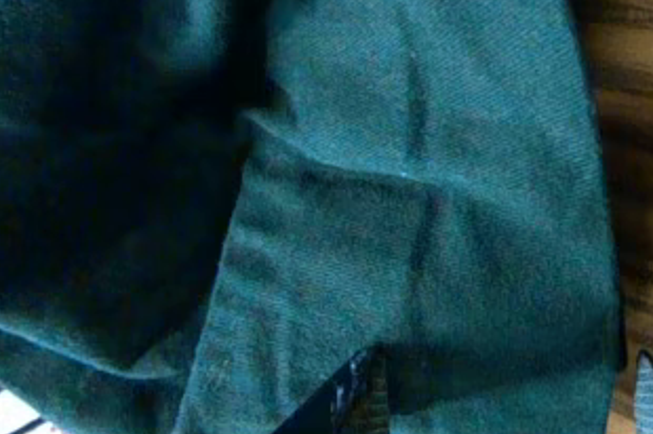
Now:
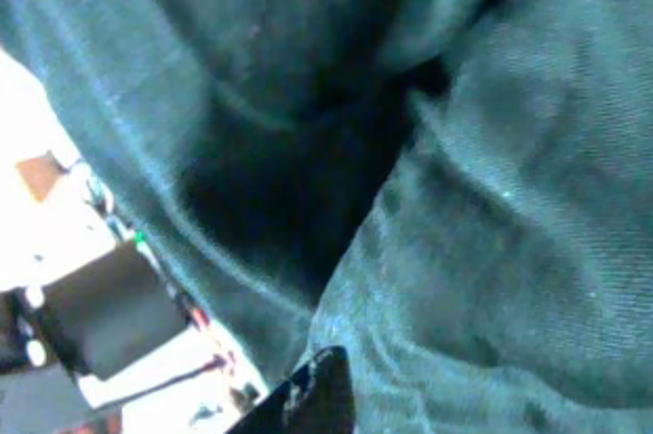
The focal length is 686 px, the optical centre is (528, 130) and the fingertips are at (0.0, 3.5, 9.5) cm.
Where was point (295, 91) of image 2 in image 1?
[36, 85]
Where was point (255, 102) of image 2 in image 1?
out of view
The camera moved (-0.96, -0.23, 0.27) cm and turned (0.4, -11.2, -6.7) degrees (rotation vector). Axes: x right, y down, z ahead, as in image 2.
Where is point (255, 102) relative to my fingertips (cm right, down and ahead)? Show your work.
In image 1: out of view, so can't triangulate
Depth: about 10.0 cm
Right of the camera = (x - centre x) * depth / focal length = (255 - 528) * 10.0 / 686 = -4.0 cm
Down from the camera = (y - centre y) * depth / focal length = (102 - 130) * 10.0 / 686 = -0.4 cm
Offset = (right, down, depth) - fingertips = (-4.0, -0.4, 10.0) - (0.0, 3.5, 9.5) = (-4.0, -3.9, 0.5) cm
If I closed now, would that point be between the fingertips? no
